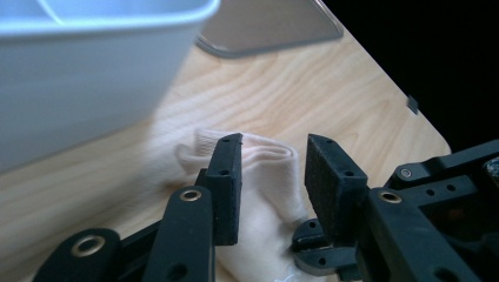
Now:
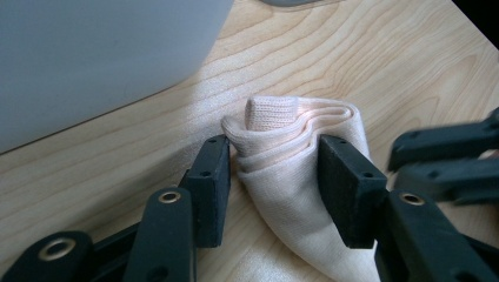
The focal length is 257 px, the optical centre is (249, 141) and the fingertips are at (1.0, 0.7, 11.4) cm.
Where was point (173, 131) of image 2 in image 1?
[130, 162]
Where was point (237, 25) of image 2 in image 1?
[188, 74]
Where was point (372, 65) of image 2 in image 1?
[303, 107]
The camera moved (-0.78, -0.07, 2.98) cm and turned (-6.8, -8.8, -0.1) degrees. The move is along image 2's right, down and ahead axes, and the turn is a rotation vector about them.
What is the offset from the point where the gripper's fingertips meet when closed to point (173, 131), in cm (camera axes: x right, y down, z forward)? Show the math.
In image 1: (130, 162)
Lens distortion: small
Without the rotation = (130, 162) rotated by (6.8, 8.8, 0.1) degrees = (175, 131)
Parallax in x = 175 - 173 = 2 px, too small to triangulate
Depth by eye ≈ 11.0 cm
Right of the camera = (x - centre x) · depth / focal length = (173 - 249) · 11.0 / 257 = -3.3 cm
Down from the camera = (y - centre y) · depth / focal length = (131 - 141) · 11.0 / 257 = -0.4 cm
From the fingertips = (right, down, depth) - fingertips = (-3.3, -0.4, 11.0) - (1.0, 0.7, 11.4) = (-4.3, -1.1, -0.4) cm
Would the fingertips close on that exact spot? maybe
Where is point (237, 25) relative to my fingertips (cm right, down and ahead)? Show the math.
In image 1: (188, 74)
Lens distortion: small
Without the rotation = (188, 74) rotated by (6.8, 8.8, 0.1) degrees = (227, 42)
Parallax in y = 42 - 25 = 17 px
Pixels from centre = 42 - 141 = -99 px
Depth = (focal length · move down - pixels from centre · move ahead) / parallax = (257 · (-0.07) - (-99) · 2.98) / 17 = (-17.99 - (-295.02)) / 17 = 277.03 / 17 = 16.3 cm
Right of the camera = (x - centre x) · depth / focal length = (237 - 249) · 16.3 / 257 = -0.8 cm
Down from the camera = (y - centre y) · depth / focal length = (25 - 141) · 16.3 / 257 = -7.4 cm
From the fingertips = (right, down, depth) - fingertips = (-0.8, -7.4, 16.3) - (1.0, 0.7, 11.4) = (-1.8, -8.1, 4.9) cm
Would the fingertips close on that exact spot? no
